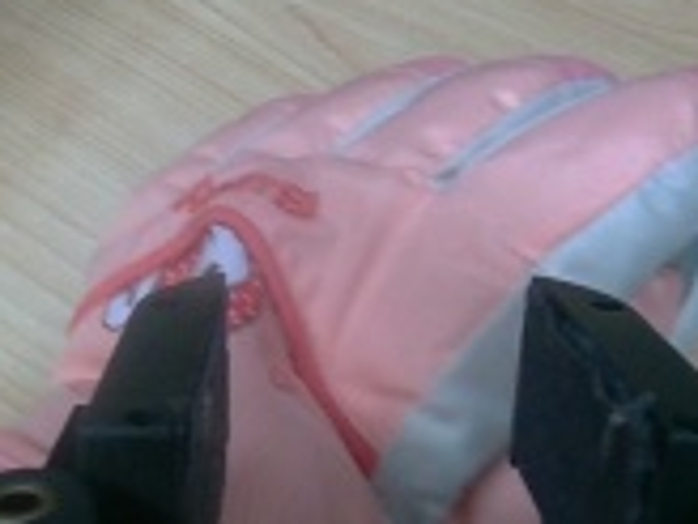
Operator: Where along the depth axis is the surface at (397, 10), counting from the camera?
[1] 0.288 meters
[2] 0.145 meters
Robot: [1]
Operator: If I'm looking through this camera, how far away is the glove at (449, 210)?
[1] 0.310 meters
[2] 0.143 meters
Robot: [2]
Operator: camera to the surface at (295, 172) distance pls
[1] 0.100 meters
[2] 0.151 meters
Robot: [2]
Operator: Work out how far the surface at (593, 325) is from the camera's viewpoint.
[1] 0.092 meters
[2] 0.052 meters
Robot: [1]
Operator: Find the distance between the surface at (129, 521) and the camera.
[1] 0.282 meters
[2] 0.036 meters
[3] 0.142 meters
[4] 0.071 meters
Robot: [4]
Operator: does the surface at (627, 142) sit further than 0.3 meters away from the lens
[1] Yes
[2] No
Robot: [2]
